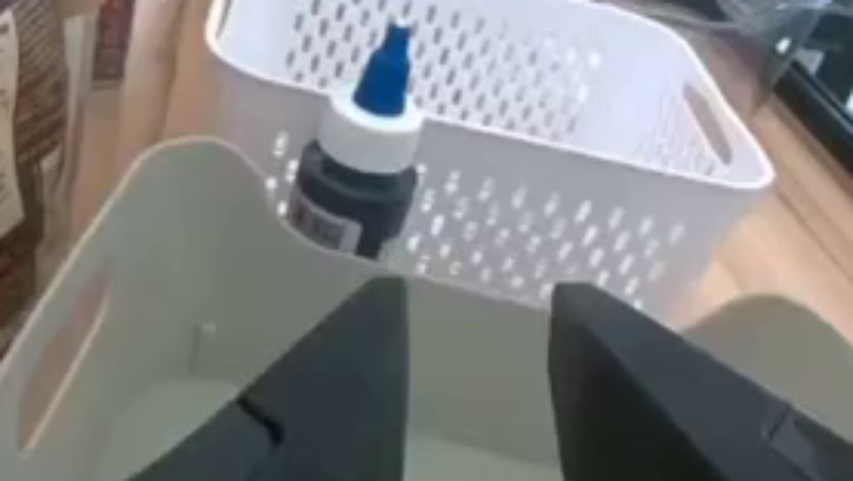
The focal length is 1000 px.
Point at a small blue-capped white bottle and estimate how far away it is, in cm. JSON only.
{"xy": [355, 186], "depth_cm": 28.2}
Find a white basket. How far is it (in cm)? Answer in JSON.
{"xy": [592, 168], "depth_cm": 31.2}
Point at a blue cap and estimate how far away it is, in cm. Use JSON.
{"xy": [389, 66], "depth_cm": 27.4}
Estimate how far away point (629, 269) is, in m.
0.335
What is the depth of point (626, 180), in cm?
31.5
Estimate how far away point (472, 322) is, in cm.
28.0
